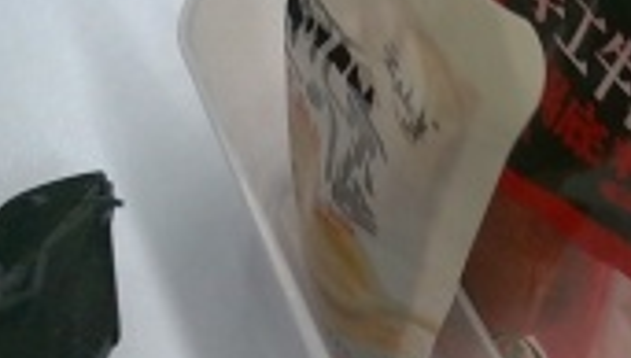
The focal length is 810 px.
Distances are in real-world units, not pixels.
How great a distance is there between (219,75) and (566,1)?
0.104m

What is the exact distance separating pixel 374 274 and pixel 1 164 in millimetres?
175

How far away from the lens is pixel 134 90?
296 millimetres

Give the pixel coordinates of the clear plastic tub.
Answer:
[245,131]

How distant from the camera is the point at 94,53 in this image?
1.005 ft

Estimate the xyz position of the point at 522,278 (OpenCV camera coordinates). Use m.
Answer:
(0.045, 0.022, 0.174)

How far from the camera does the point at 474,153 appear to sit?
112mm

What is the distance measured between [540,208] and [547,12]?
37 millimetres

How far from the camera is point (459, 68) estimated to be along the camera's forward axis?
4.26 inches

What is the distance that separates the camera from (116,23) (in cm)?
31.4

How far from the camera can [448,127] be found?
0.113 m

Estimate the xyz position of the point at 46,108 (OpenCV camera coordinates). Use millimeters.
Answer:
(-97, -25, 293)

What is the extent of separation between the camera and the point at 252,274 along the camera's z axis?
0.255 meters

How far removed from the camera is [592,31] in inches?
5.08

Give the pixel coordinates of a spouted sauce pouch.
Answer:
(392, 123)

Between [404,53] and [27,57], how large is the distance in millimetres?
242
